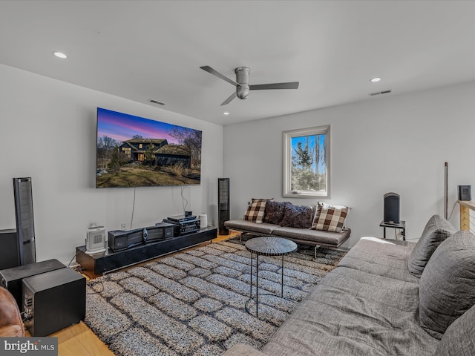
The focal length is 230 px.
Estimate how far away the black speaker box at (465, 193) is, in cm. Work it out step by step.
Opposite edges: (464, 185), (464, 201)
Actual span ≈ 20.4 cm
Span in pixels = 201 - 185 = 16 px
Depth = focal length · actual span / span in pixels = 230 · 20.4 / 16 = 293.2 cm
